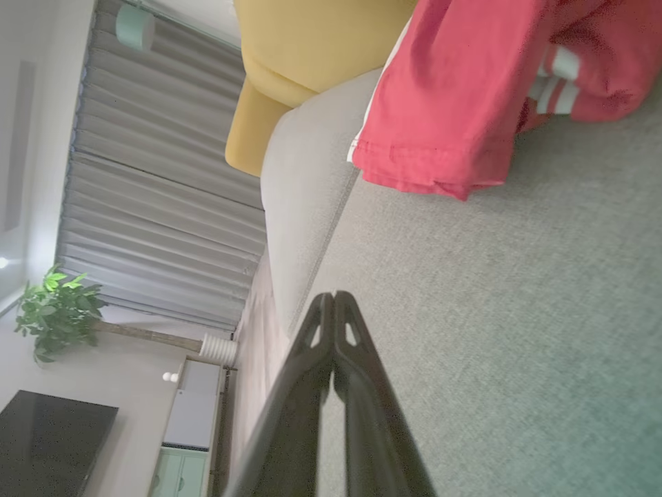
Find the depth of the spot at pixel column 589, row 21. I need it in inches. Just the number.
5.2
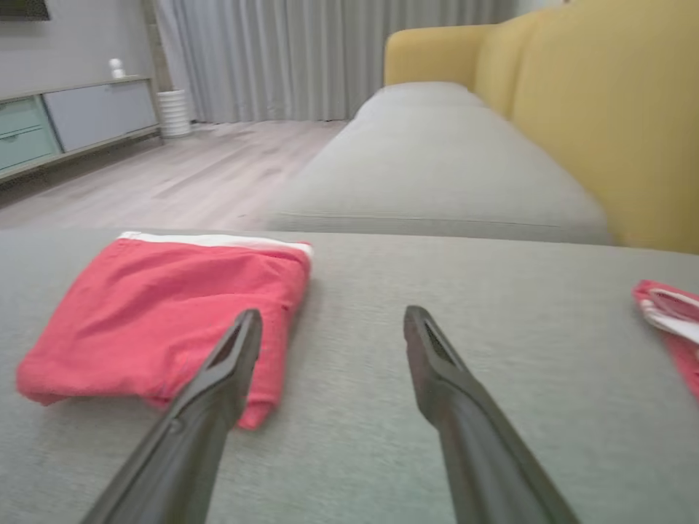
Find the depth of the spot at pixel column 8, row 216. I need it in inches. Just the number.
62.9
